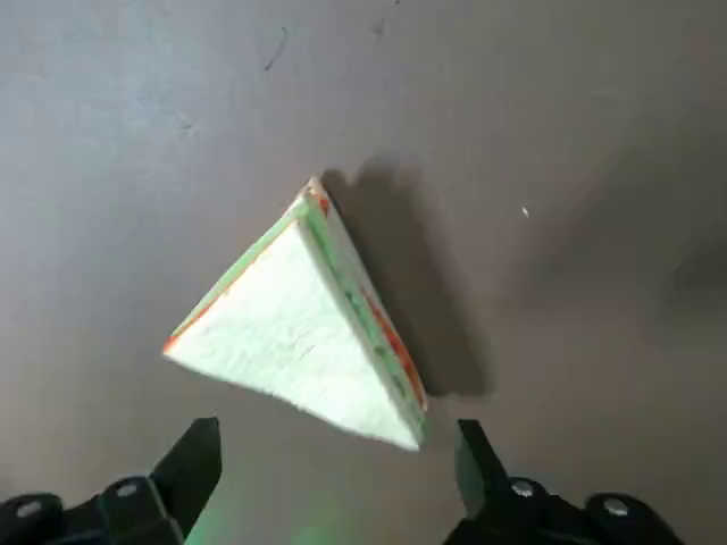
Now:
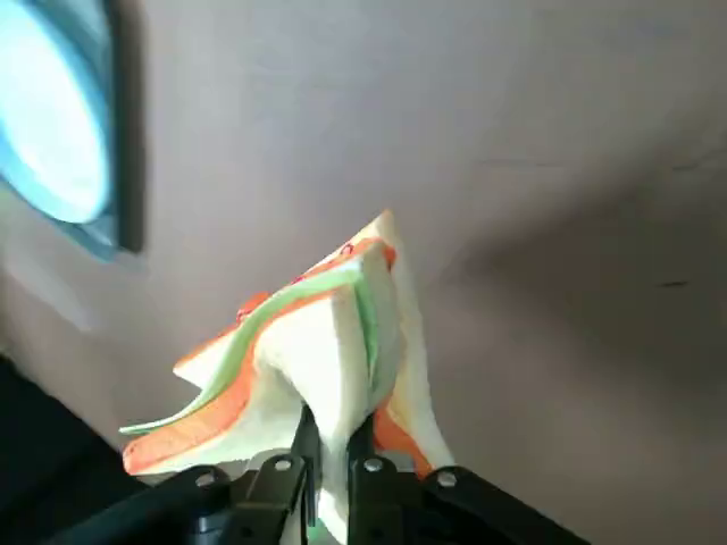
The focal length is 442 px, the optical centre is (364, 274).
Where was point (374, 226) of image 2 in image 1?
moved
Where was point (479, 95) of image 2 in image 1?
[95, 37]
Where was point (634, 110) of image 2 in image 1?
[213, 23]
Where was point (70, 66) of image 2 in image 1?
out of view
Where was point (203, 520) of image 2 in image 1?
on the gripper
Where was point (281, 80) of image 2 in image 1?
out of view
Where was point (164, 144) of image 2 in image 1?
out of view
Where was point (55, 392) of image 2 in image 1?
out of view
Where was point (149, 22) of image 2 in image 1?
out of view
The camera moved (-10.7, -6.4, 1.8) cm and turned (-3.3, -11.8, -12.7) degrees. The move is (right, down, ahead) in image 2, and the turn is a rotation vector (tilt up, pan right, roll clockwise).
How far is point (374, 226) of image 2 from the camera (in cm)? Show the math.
Match in image 1: it moved, so can't triangulate
Estimated depth ≈ 14.9 cm
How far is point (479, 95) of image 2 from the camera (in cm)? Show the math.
Match in image 1: (95, 37)
Lens distortion: small
Without the rotation = (95, 37) rotated by (3.3, 11.8, 12.7) degrees = (256, -16)
Shift in x = 256 - 479 = -223 px
Pixels from centre = 256 - 364 = -108 px
Depth = (focal length × move right - pixels from centre × move ahead) / shift = (442 × (-10.7) - (-108) × 1.8) / (-223) = (-4729.4 - (-194.4)) / (-223) = -4535 / (-223) = 20.3 cm
